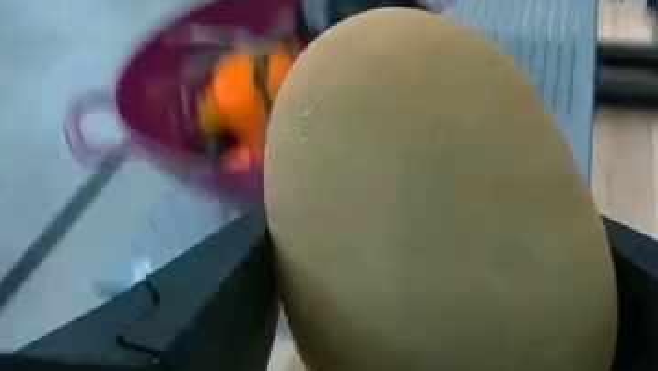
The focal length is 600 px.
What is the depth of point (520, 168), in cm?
7.6
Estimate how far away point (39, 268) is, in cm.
158.4
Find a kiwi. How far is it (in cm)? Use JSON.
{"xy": [432, 224], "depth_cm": 7.4}
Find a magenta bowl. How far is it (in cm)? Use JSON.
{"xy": [174, 106], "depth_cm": 29.5}
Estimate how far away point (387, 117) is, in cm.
7.8
